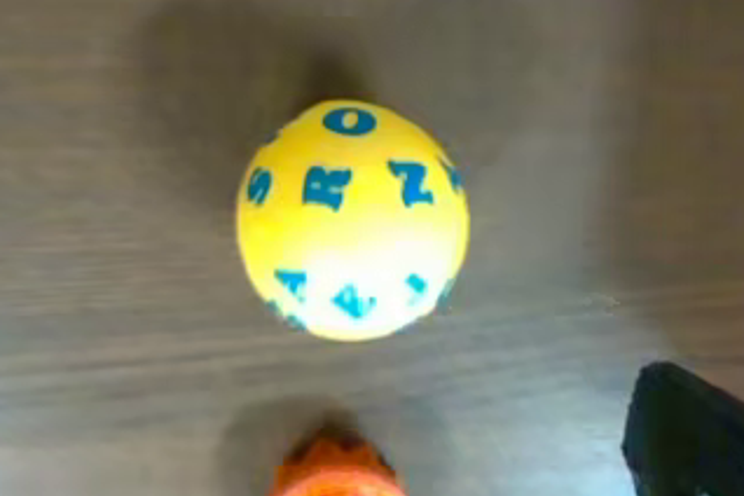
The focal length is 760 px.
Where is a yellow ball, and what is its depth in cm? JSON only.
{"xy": [354, 216], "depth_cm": 19.0}
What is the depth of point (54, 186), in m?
0.249
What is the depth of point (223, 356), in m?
0.261
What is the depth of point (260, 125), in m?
0.250
